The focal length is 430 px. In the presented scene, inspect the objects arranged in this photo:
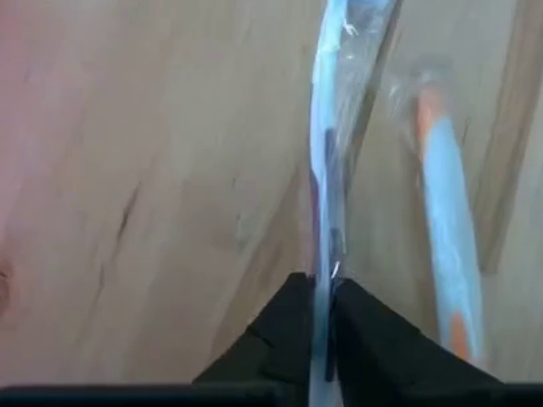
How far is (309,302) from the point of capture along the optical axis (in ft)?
0.295

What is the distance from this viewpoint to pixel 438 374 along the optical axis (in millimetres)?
59

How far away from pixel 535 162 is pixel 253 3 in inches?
3.56

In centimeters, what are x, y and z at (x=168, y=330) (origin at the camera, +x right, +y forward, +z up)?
(-2.7, 11.2, -3.3)

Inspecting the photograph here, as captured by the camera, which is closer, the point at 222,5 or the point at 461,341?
the point at 461,341

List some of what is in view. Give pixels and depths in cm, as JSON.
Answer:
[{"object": "orange-accented toothbrush", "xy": [443, 202], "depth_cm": 11.2}]

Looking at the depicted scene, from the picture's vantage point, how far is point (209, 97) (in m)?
0.122

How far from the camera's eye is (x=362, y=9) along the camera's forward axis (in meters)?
0.124

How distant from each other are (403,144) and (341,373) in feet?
0.206

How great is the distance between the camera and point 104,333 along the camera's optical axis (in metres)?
0.113

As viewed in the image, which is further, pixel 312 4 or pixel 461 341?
pixel 312 4

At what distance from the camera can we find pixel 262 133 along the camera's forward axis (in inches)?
4.71

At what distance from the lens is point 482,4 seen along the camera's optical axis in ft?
0.404

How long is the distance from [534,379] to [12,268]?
14.0 cm

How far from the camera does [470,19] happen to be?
0.123m

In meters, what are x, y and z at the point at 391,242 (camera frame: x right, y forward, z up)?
(0.032, 0.113, -0.010)

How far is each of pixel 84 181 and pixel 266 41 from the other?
0.210 feet
